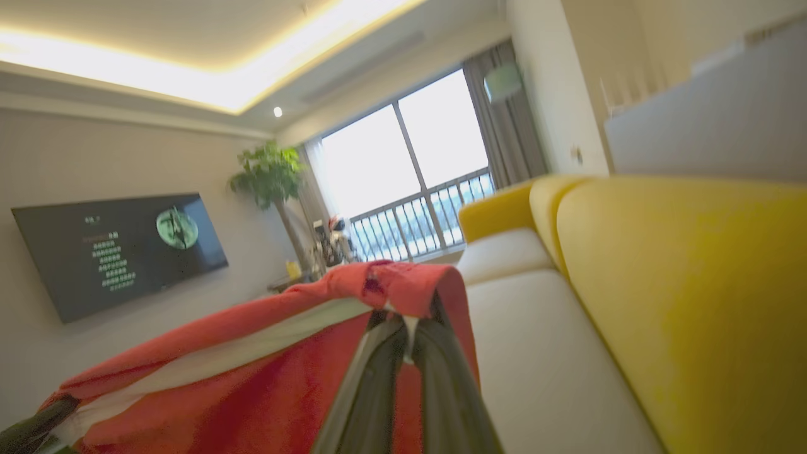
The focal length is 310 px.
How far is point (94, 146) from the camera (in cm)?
203.4
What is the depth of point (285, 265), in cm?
312.5
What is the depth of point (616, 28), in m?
1.184
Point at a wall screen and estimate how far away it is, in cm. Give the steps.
Pixel: (114, 246)
Opposite edges: (107, 200), (141, 297)
Apparent size = sqrt((141 - 107)^2 + (297 - 200)^2) = 103 px
Actual size: about 65.3 cm
Distance = focal length * actual size / apparent size = 310 * 65.3 / 103 = 196.5 cm
